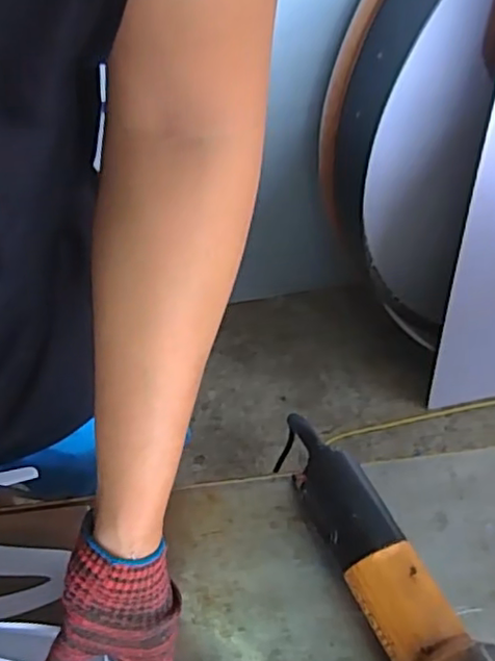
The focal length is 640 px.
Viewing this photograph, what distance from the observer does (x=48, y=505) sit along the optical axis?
530 millimetres

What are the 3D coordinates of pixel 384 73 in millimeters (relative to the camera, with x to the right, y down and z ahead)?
(186, -354, 1079)

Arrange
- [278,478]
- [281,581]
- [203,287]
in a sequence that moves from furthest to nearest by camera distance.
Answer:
[278,478] > [281,581] > [203,287]

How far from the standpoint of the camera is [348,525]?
0.488 meters

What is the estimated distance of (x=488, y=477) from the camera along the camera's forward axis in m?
0.575

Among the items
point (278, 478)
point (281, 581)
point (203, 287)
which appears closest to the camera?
point (203, 287)

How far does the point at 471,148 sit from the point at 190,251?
90.7 centimetres

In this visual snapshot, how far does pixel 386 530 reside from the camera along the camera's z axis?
1.601 ft

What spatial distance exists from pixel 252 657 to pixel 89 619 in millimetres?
161

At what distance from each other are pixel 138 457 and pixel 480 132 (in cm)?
93.8

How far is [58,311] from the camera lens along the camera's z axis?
1.511ft

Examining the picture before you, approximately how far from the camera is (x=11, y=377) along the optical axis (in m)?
0.468

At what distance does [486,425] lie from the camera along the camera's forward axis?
56.73 inches

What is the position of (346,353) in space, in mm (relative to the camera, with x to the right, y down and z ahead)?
(222, 66, 1557)

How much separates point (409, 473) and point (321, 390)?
0.868 meters

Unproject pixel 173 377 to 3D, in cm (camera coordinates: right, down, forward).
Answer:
(-4.5, 2.9, 38.3)

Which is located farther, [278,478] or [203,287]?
[278,478]

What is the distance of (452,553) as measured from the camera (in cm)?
53.0

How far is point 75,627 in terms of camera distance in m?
0.380

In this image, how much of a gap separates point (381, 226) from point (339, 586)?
82.2cm

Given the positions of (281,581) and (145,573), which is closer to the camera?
(145,573)

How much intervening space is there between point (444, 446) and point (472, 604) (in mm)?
910
